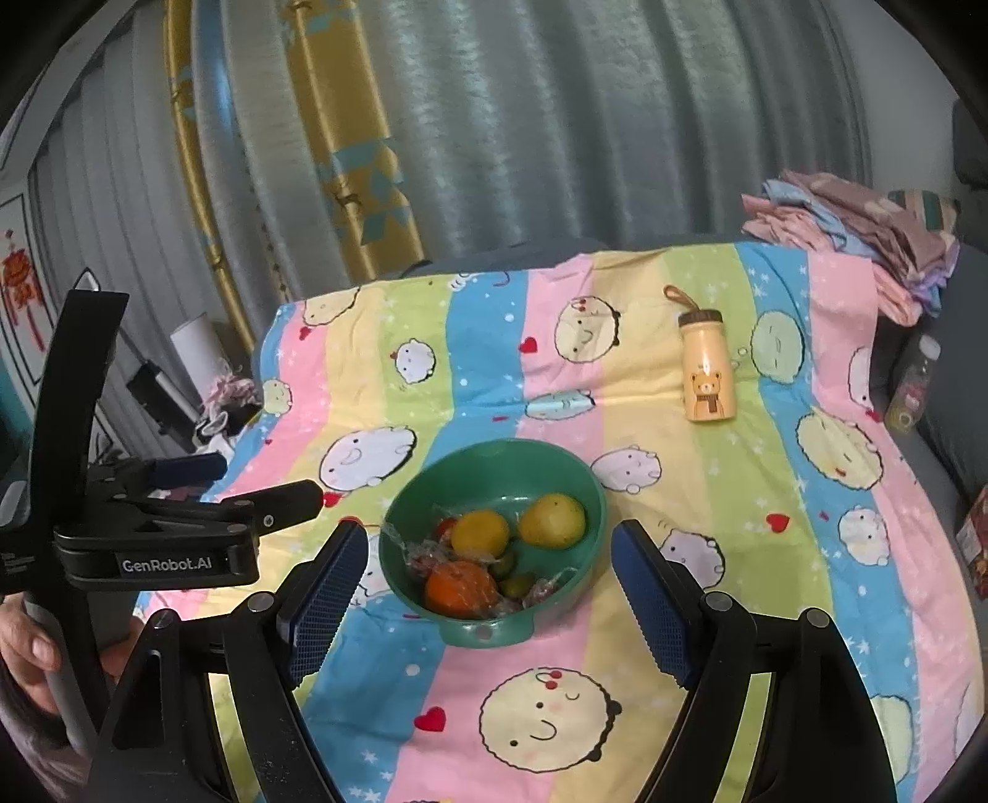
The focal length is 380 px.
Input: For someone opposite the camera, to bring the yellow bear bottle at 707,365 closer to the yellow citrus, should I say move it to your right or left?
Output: Right
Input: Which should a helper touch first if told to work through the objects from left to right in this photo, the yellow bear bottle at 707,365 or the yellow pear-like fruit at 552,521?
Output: The yellow pear-like fruit
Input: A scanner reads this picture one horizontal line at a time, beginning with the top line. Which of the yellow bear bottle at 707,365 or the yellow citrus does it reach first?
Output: The yellow bear bottle
